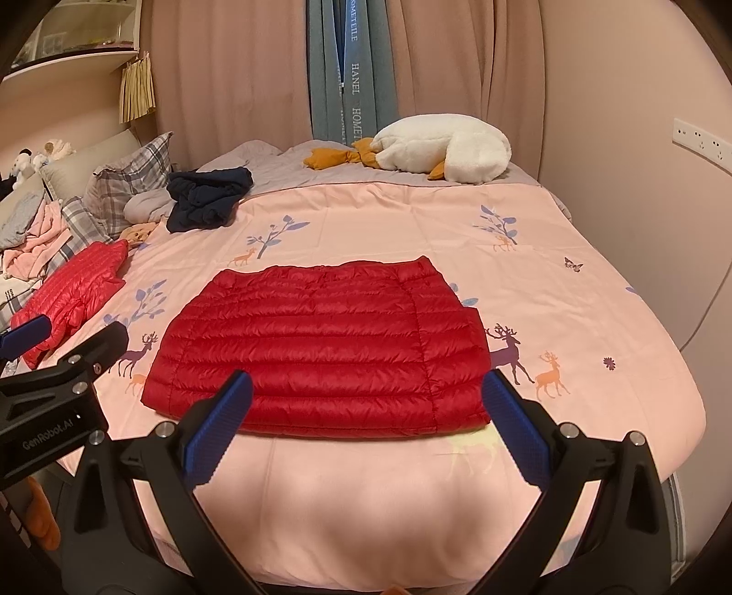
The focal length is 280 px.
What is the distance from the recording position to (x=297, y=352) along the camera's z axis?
0.950ft

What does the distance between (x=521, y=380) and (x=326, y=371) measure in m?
0.254

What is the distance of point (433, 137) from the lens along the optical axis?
31.81 inches

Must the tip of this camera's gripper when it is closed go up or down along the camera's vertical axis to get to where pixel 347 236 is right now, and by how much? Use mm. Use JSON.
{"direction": "up", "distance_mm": 169}

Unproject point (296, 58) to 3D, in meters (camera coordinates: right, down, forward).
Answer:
(-0.369, -1.213, 1.061)

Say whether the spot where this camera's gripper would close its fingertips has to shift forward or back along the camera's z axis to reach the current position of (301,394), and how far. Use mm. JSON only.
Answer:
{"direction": "forward", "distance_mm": 133}

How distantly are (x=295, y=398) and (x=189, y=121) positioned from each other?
5.915 ft

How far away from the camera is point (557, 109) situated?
102.1cm

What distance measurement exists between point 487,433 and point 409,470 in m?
0.098

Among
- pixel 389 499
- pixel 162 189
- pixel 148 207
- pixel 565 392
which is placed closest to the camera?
pixel 389 499

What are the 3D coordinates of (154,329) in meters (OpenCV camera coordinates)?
(-0.414, 0.075, 0.432)

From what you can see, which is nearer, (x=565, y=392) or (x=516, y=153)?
(x=565, y=392)

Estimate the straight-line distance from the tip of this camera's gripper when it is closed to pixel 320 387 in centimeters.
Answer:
15.5

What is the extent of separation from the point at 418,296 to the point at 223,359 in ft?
0.870

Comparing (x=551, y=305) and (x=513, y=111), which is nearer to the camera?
(x=551, y=305)

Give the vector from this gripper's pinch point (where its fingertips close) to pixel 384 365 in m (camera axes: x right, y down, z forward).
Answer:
(0.018, 0.041, 0.156)

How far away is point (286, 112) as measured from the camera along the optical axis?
1.278m

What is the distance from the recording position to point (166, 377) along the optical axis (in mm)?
282

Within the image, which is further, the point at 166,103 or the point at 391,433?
the point at 166,103

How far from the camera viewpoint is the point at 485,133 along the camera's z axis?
0.782 m

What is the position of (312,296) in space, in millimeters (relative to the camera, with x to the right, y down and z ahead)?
(-70, 7, 362)

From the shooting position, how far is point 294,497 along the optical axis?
0.224 metres

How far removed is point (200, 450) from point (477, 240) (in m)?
0.660

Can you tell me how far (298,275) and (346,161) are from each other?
0.846 m

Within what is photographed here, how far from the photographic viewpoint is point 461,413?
257 mm

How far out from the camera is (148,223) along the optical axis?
813mm

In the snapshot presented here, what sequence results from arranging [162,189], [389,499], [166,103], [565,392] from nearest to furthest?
1. [389,499]
2. [565,392]
3. [162,189]
4. [166,103]
